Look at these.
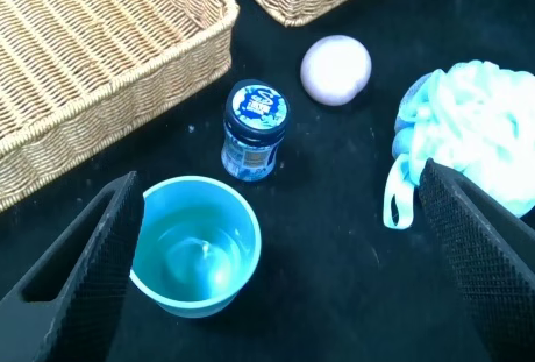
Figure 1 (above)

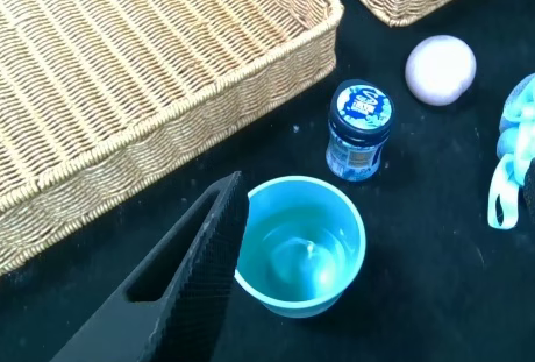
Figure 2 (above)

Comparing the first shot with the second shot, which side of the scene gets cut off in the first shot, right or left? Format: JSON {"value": "left"}
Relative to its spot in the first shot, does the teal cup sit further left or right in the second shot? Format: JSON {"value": "right"}
